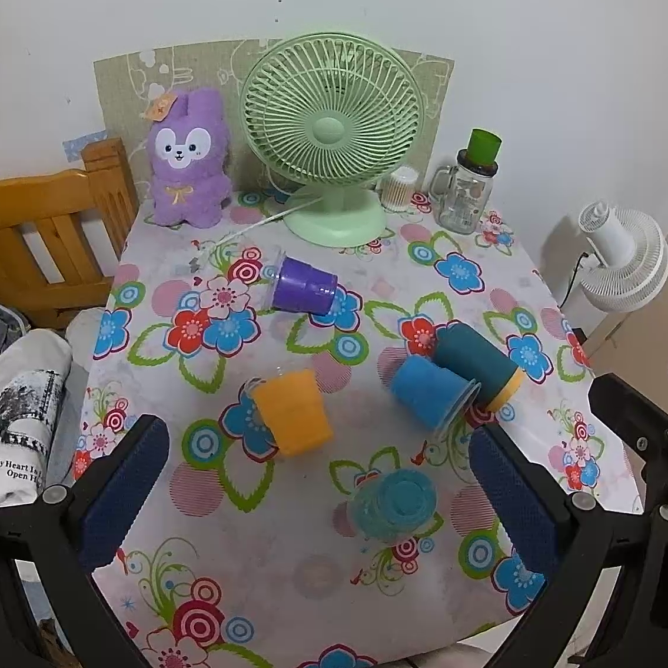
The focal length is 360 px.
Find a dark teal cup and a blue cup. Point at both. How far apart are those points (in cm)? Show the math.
Dark teal cup: pixel (475, 364), depth ≈ 38.1 cm
Blue cup: pixel (431, 390), depth ≈ 34.7 cm
Gap across the image ≈ 6.8 cm
Depth gap = 38.1 - 34.7 = 3.4 cm
Straight-line distance = √(gap across the image² + depth gap²) = √(6.8² + 3.4²) = 7.6 cm
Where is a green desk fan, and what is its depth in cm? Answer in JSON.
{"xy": [331, 134], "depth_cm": 36.6}
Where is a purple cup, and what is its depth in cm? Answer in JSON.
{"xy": [305, 287], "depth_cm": 42.8}
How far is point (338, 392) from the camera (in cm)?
40.3
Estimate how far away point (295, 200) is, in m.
0.591
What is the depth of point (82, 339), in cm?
59.5
